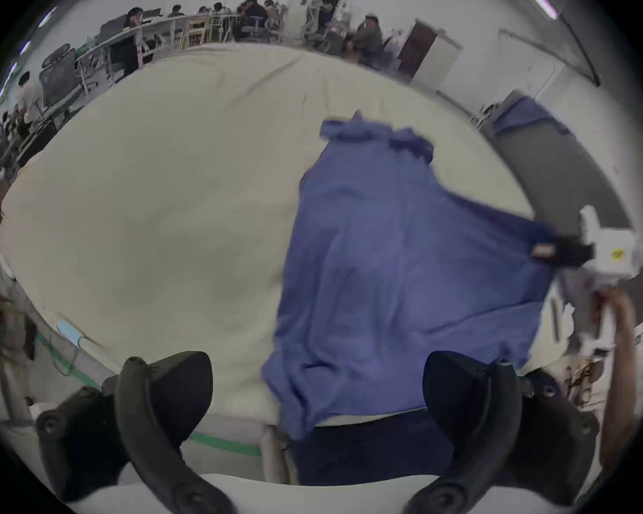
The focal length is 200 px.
Say the depth of pixel (439, 123). A rough figure will do.
Answer:
roughly 525mm
which is nearer, pixel (187, 100) or pixel (320, 80)
Answer:
pixel (187, 100)
Can you measure pixel (427, 158) to pixel (320, 80)? A rough figure will do.
Answer:
roughly 399mm
How far is pixel (359, 151) from where the picture was taken? A rough figure will do.
Answer:
roughly 306mm
What is the Euclidean distance between pixel (187, 100) and pixel (238, 99)? A rough figure will do.
Answer:
roughly 126mm
What depth would a depth sensor at the camera report for pixel (238, 99)? A rough figure will do.
Answer:
roughly 310mm
So how far away from us is pixel (427, 158) in this picture? A rough figure will do.
Answer:
roughly 343mm
How far does pixel (439, 123) sit from pixel (359, 151)? A rough figure will do.
Answer:
roughly 502mm
